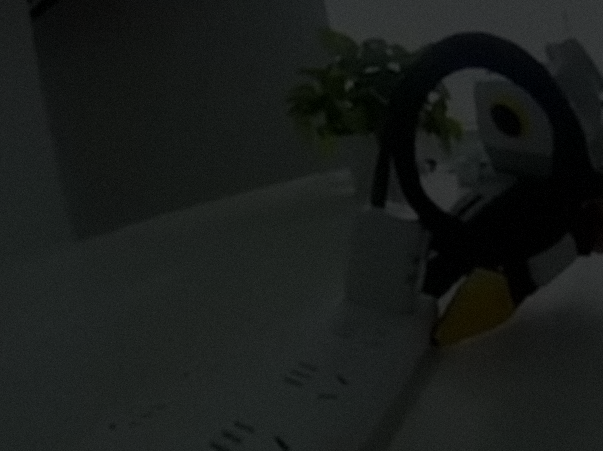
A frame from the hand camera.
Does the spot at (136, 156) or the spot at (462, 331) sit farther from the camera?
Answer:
spot at (136, 156)
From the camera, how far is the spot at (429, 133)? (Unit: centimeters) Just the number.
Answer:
109.9
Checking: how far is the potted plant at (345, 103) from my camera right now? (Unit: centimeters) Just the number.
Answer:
108.2
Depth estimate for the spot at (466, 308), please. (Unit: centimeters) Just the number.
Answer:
25.9
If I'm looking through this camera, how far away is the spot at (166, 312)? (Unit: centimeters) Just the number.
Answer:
40.4
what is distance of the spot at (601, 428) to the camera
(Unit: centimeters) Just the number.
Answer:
16.3
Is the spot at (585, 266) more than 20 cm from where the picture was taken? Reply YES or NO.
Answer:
YES
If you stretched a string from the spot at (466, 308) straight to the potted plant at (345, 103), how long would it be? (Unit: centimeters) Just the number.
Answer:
88.2
